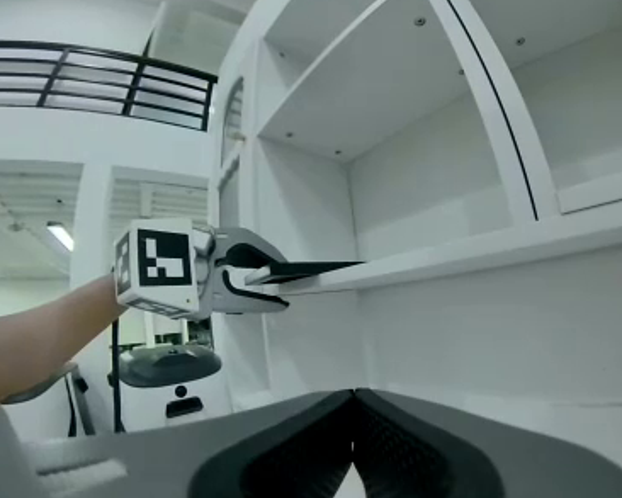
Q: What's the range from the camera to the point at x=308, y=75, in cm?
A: 37.1 centimetres
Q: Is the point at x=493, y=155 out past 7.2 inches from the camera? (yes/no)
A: Yes
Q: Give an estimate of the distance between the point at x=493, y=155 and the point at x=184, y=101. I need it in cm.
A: 286.4 centimetres
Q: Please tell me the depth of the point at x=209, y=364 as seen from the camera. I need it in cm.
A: 117.6 centimetres
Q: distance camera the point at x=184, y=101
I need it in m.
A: 2.343 metres
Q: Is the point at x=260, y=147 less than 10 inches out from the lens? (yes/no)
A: No
